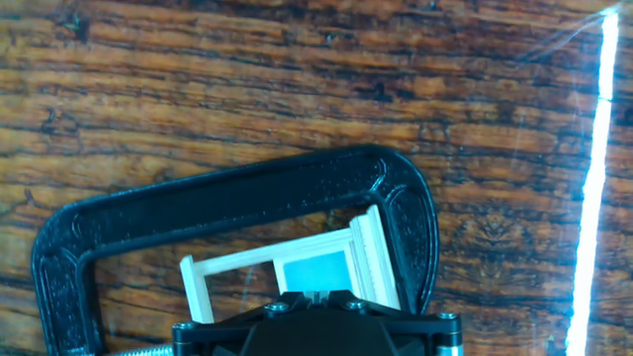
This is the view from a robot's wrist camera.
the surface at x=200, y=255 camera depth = 34.1 cm
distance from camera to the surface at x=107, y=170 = 33.9 cm
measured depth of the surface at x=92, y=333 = 32.2 cm
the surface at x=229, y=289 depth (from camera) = 34.1 cm
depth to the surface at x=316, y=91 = 34.6 cm
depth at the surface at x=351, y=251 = 33.3 cm
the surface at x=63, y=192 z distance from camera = 33.8 cm
